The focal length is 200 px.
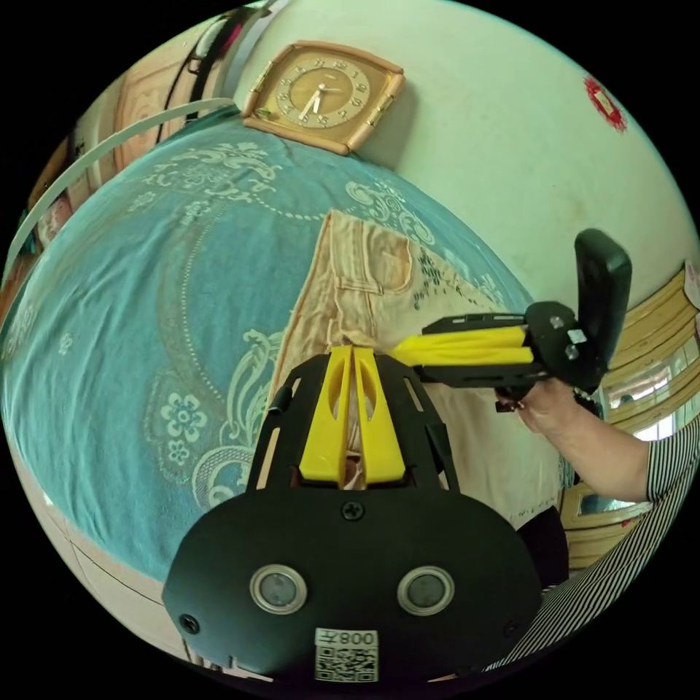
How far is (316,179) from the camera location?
337mm

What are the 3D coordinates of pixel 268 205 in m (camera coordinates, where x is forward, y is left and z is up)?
(0.258, 0.135, 0.242)

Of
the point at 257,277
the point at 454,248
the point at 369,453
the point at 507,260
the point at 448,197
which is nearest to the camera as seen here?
the point at 369,453

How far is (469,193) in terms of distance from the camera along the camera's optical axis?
574 mm

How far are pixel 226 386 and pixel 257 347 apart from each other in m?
0.049

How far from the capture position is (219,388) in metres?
0.161

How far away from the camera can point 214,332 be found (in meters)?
0.174

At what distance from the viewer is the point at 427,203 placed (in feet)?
1.805

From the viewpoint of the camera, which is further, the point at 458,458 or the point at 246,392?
the point at 458,458

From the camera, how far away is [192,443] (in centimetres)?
13.3

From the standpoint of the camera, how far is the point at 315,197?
312mm

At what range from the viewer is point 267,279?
22.0cm

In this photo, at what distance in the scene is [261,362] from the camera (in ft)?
0.615

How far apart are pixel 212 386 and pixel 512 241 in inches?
46.04

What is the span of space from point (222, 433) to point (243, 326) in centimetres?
10.6

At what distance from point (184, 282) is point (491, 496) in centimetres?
54.7

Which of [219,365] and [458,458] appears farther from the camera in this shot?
[458,458]

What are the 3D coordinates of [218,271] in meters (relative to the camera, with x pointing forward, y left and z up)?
(0.194, 0.155, 0.098)

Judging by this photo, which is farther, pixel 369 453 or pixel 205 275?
pixel 205 275

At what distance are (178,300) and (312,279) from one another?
0.159 meters

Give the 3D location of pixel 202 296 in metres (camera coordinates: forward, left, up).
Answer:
(0.178, 0.161, 0.065)

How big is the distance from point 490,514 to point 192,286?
282 mm

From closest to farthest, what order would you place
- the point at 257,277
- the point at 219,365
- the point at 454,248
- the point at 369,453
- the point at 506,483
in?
the point at 369,453 < the point at 219,365 < the point at 257,277 < the point at 506,483 < the point at 454,248
